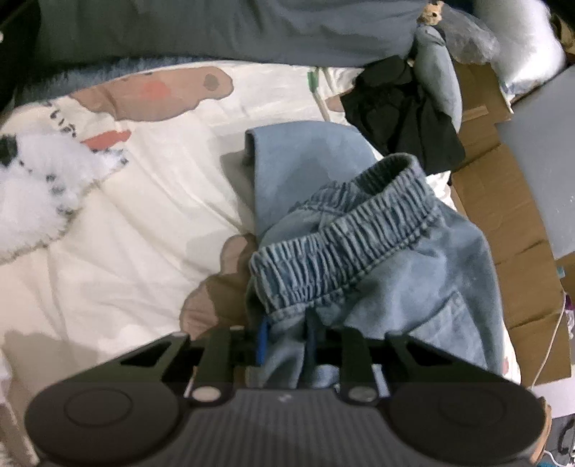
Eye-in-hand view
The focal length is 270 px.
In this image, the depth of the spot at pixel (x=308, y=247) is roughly 6.0 inches.
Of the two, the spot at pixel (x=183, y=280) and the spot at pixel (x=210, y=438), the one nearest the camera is the spot at pixel (x=210, y=438).
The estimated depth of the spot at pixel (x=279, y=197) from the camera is 8.9 inches.
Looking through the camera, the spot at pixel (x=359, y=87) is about 14.6 inches away.
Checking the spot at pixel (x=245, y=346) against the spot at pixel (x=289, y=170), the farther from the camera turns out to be the spot at pixel (x=289, y=170).
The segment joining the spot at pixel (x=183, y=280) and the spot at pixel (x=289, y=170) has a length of 5.3 inches.
